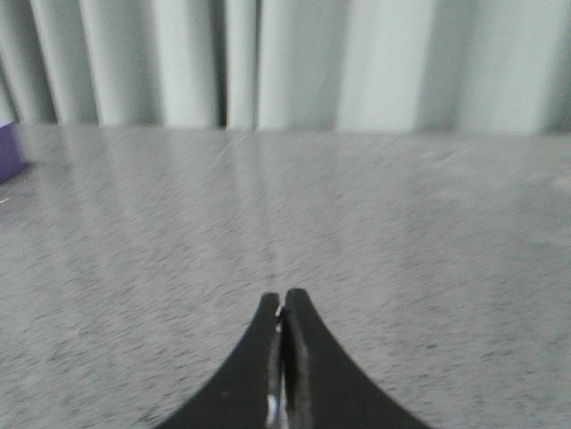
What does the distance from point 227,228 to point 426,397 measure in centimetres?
22.6

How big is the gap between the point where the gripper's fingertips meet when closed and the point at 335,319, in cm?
18.7

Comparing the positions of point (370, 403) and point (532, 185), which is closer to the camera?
point (370, 403)

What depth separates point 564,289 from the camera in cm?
31.6

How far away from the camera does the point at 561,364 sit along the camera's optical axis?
25.7cm

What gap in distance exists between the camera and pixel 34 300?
0.322 m

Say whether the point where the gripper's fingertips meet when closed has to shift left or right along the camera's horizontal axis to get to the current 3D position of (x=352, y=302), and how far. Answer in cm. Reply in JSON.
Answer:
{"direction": "right", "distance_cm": 4.6}

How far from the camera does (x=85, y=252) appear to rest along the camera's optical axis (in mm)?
377

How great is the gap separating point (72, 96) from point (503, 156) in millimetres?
658

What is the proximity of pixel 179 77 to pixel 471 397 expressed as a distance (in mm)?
582

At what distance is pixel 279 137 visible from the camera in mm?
627

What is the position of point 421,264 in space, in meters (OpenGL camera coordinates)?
(0.109, -0.048, -0.346)

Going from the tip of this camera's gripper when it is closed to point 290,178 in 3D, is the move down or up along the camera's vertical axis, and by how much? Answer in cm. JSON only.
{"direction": "up", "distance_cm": 6.2}

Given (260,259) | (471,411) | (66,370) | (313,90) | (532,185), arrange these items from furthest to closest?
(313,90) > (532,185) > (260,259) > (66,370) > (471,411)

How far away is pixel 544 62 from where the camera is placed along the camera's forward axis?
1.878 ft

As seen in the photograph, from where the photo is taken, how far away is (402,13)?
575mm

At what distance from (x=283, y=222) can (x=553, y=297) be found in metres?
0.219

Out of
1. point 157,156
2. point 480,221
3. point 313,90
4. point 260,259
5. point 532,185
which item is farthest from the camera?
point 313,90

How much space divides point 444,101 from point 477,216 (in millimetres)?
271

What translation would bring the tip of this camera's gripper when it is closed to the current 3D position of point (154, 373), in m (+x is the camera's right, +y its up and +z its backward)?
(-0.078, -0.067, -0.142)

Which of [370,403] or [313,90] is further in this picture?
[313,90]

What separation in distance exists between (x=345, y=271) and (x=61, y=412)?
0.206 meters

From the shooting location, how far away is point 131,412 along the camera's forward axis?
236mm

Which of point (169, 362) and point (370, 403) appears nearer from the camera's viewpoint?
point (370, 403)

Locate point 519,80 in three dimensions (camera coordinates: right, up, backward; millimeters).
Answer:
(315, 164, -590)

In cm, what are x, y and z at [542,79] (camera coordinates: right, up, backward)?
(34.2, 16.3, -58.3)

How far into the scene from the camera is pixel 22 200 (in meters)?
0.471
